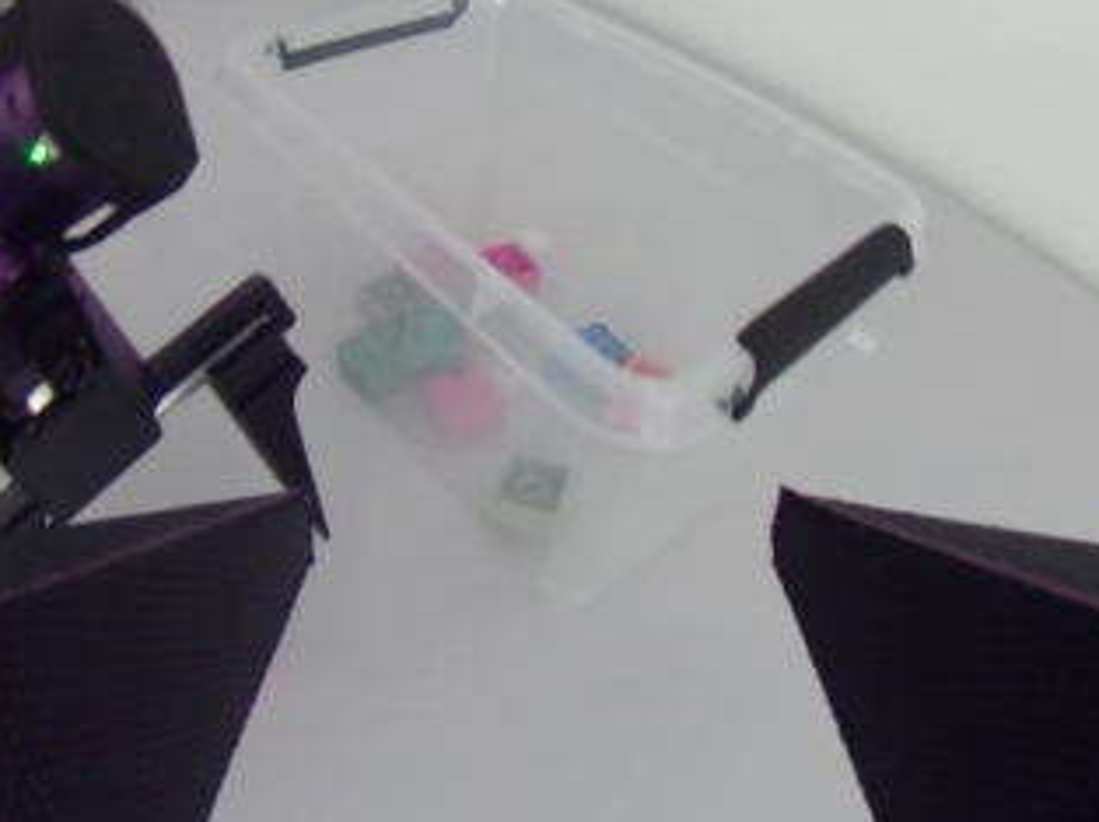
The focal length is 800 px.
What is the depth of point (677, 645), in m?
0.335
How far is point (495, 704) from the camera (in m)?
0.305
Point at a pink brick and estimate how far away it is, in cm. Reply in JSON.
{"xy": [463, 400], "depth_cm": 31.8}
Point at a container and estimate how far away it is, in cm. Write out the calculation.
Pixel: (603, 257)
Endpoints: (365, 404), (663, 47)
Apparent span = √((663 − 365)² + (404 − 47)²) = 465 px
Actual span ≈ 23.8 cm
Depth = focal length × actual span ÷ apparent span = 800 × 23.8 ÷ 465 = 40.9 cm
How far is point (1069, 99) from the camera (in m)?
0.561
